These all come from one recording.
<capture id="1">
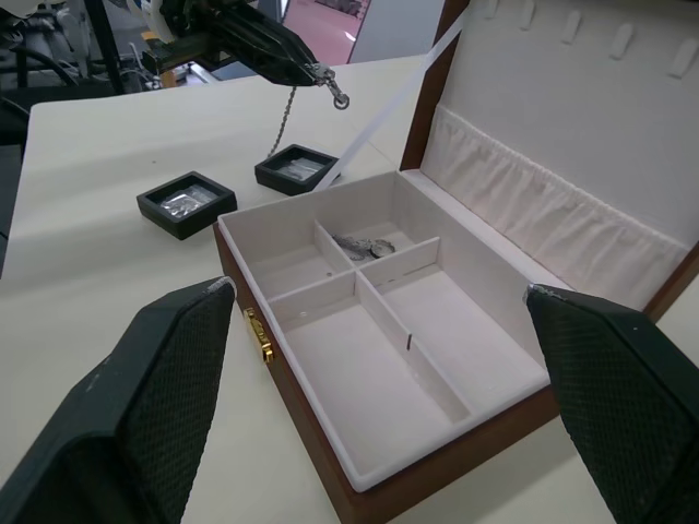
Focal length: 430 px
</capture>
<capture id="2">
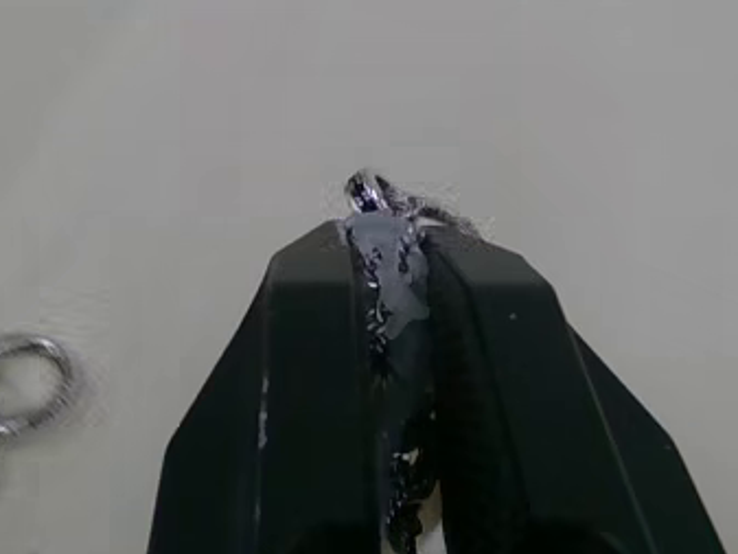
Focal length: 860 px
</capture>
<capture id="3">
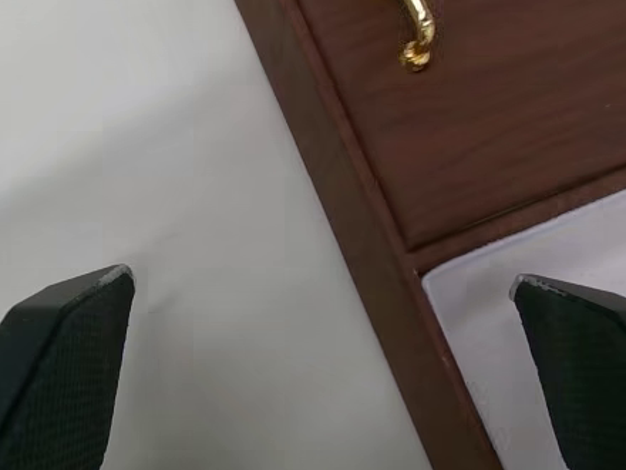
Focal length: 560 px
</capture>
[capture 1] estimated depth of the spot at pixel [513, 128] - 30.1 cm
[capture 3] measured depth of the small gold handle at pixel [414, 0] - 9.9 cm
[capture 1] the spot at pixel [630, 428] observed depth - 6.8 cm
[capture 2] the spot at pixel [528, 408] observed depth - 6.8 cm
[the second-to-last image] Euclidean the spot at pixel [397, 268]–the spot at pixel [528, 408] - 2.7 cm
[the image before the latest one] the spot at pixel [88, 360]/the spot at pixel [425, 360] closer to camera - the spot at pixel [425, 360]
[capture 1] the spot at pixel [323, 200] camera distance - 35.5 cm
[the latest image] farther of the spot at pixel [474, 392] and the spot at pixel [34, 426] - the spot at pixel [474, 392]
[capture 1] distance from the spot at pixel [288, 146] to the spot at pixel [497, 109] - 25.4 cm
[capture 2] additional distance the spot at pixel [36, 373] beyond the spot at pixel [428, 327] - 4.6 cm
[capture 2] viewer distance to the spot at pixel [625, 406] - 7.1 cm
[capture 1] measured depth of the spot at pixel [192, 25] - 28.2 cm
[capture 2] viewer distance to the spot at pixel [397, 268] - 9.0 cm
